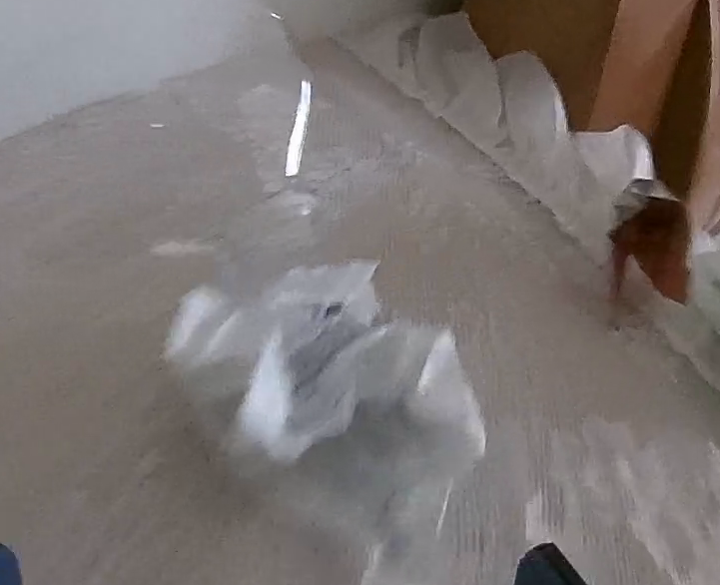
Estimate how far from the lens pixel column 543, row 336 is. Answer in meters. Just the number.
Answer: 0.221
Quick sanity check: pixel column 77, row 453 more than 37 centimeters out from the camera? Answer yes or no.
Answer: no
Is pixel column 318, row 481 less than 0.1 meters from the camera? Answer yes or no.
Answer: no
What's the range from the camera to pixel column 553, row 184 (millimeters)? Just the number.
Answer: 274
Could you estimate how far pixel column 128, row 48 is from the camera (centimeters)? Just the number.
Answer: 22.9
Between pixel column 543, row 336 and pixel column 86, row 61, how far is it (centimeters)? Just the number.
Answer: 20.6
